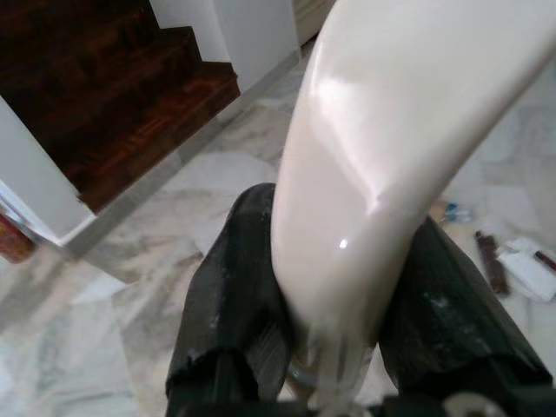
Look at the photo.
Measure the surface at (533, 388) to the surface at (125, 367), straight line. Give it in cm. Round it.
approx. 103 centimeters
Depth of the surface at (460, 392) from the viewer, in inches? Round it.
approx. 3 inches
